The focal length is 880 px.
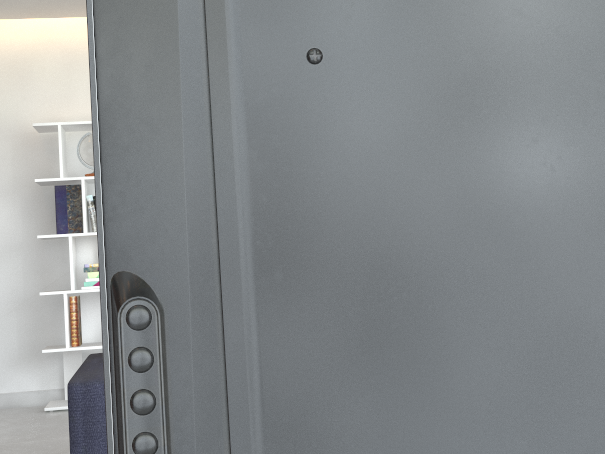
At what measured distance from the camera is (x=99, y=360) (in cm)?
352

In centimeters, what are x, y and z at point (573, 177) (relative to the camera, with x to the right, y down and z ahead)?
(14, -3, 47)

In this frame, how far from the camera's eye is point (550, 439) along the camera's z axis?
460 millimetres

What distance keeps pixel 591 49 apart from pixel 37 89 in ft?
19.0

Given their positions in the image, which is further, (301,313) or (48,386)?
(48,386)

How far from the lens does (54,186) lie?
563 centimetres

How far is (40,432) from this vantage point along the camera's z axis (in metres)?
4.82

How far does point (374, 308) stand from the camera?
45 centimetres

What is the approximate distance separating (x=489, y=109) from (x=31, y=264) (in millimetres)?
5673

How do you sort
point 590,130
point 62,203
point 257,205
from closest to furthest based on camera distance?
point 257,205 → point 590,130 → point 62,203

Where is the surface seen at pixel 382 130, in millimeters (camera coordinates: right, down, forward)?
(41, -49, 452)

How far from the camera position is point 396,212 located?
45 cm

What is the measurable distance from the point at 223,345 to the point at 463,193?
145 millimetres

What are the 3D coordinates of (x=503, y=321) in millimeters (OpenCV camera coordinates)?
(102, 48, 458)

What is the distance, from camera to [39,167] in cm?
584

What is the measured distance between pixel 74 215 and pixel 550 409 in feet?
17.8

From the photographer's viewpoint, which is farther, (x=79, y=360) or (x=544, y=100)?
(x=79, y=360)

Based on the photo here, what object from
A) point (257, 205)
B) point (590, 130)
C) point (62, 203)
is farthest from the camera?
point (62, 203)

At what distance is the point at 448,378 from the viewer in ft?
1.49

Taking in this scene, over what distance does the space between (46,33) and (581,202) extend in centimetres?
587

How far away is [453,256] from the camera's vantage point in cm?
46

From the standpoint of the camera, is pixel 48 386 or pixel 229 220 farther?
pixel 48 386

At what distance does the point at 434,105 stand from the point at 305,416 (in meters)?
0.17
